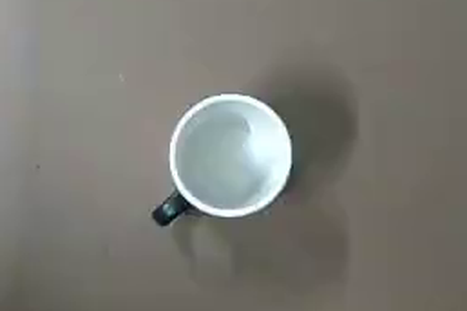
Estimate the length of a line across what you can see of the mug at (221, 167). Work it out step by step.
Real size ≈ 9.9 cm
Edges: (221, 94), (221, 216)
Size in the image = 216 − 94 = 122 px
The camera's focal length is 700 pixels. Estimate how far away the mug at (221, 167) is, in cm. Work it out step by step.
Distance from the camera = focal length × real size / size in the image = 700 × 9.9 / 122 = 56.8 cm
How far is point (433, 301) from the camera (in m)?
0.630
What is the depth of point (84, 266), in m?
0.630
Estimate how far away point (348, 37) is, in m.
0.621
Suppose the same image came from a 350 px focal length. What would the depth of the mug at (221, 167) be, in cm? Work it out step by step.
Distance from the camera = focal length × real size / size in the image = 350 × 9.9 / 122 = 28.4 cm
